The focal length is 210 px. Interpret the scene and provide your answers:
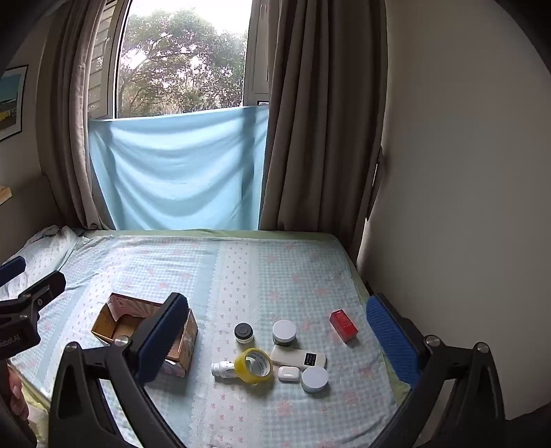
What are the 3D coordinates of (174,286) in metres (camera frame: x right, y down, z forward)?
(-0.383, 0.200, 0.725)

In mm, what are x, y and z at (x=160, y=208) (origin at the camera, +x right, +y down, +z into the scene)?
(-713, -160, 1181)

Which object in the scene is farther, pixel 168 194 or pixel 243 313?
pixel 168 194

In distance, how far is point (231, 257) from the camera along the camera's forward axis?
89.1cm

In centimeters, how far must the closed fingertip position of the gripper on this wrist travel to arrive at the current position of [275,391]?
48.0

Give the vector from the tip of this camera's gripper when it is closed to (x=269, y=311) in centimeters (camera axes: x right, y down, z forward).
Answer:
(-1.8, 22.0, 54.2)

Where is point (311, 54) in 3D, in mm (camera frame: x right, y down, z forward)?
(154, -753, 636)

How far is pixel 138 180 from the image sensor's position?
108.1 centimetres

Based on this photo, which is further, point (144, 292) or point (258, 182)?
point (258, 182)

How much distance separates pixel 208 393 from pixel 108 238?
997 mm

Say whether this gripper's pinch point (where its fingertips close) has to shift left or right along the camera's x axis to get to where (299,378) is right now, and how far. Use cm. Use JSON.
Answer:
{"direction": "right", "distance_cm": 6.7}

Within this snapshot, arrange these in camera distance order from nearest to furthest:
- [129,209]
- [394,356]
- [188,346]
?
[394,356], [188,346], [129,209]

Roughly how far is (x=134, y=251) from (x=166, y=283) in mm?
310

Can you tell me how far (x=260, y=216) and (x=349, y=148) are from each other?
1.801ft

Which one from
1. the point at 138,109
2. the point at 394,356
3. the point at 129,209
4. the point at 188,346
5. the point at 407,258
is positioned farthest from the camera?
the point at 129,209

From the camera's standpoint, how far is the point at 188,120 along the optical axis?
3.166ft

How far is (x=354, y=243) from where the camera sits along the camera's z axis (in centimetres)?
108.2

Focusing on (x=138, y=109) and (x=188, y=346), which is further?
(x=138, y=109)

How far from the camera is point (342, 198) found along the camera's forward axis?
1.009m

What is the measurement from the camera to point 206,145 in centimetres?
103.7

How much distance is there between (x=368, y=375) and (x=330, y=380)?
11.5 centimetres

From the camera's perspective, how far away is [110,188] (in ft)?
3.466

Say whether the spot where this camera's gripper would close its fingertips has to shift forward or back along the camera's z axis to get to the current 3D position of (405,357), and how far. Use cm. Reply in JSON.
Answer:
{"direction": "back", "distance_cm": 5.9}

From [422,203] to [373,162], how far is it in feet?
1.053

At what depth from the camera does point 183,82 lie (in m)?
0.882

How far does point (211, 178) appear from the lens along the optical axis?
1.123 meters

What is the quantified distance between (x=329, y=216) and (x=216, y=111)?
82.1 centimetres
